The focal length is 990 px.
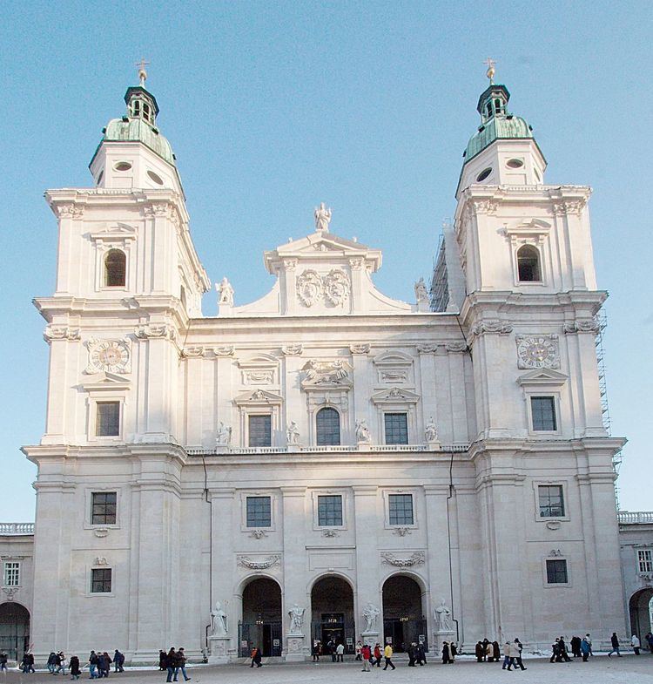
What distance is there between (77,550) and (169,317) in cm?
1177

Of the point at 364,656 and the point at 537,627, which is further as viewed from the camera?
the point at 537,627

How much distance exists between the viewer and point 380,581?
4697 cm

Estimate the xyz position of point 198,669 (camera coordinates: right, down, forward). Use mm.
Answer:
(-5344, 13715, 41500)

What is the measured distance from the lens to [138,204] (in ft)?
166

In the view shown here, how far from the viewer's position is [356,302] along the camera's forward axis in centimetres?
5156

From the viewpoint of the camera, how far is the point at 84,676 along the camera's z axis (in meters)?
40.3

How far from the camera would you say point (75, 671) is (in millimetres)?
38531

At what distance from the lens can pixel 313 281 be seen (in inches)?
2041

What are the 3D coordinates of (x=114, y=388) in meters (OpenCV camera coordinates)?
(-10.11, 2.20, 47.25)

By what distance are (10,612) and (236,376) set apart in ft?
56.0

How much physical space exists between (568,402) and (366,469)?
34.0ft

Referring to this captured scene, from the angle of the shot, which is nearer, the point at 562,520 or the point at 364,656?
the point at 364,656

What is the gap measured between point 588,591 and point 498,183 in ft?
70.4

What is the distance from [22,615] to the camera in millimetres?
51344

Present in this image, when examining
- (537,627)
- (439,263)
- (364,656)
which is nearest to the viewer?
(364,656)

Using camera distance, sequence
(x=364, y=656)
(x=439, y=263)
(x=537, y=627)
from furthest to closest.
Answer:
(x=439, y=263), (x=537, y=627), (x=364, y=656)

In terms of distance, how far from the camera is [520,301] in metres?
49.4

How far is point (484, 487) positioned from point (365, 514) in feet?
19.3

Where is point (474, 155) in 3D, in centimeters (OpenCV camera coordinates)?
(827, -1038, 5519)

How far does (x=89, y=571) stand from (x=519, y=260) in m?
26.3

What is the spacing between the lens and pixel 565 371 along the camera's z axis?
48719 mm
